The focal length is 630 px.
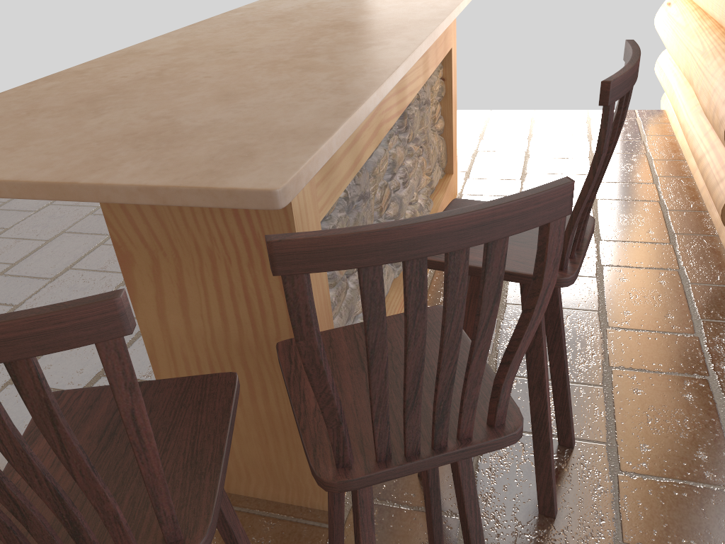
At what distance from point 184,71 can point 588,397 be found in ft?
5.97

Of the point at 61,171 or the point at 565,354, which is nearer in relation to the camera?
the point at 61,171

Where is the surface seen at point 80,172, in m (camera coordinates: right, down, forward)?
(-0.54, -0.19, 1.20)

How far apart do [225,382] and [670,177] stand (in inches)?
144

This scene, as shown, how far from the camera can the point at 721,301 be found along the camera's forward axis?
2808 mm

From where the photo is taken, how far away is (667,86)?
4722 mm

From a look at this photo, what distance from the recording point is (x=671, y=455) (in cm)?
208

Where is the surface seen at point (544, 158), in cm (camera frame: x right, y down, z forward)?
(130, -81, 449)

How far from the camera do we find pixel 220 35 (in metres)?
2.52

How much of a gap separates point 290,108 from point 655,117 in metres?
4.46

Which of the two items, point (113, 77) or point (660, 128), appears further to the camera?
point (660, 128)

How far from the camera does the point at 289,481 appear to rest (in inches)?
77.9

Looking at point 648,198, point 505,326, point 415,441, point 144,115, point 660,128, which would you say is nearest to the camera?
point 415,441

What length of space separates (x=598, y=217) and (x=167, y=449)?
309 centimetres

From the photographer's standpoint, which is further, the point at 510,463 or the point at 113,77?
the point at 510,463

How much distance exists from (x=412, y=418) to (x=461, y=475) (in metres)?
0.29

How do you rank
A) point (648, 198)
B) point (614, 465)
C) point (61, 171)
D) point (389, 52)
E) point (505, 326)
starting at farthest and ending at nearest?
point (648, 198) → point (505, 326) → point (614, 465) → point (389, 52) → point (61, 171)

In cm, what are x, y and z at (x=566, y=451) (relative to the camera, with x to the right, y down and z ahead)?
(69, 61, 213)

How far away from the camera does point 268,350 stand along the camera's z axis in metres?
1.72

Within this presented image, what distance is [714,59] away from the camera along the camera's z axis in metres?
3.29

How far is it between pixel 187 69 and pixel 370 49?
58 cm

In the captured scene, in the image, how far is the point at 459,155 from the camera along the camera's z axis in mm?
4682

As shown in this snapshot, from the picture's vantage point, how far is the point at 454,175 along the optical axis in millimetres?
3893
